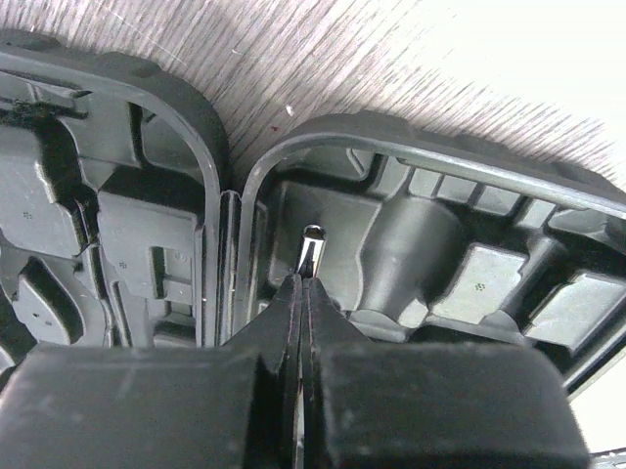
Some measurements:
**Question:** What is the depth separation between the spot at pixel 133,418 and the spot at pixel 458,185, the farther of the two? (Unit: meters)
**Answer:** 0.098 metres

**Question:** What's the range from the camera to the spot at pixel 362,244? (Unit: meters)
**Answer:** 0.140 metres

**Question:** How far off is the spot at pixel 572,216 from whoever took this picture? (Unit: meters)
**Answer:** 0.129 metres

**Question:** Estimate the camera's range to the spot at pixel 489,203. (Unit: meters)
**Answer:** 0.130 metres

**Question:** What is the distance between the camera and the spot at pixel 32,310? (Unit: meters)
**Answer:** 0.179 metres

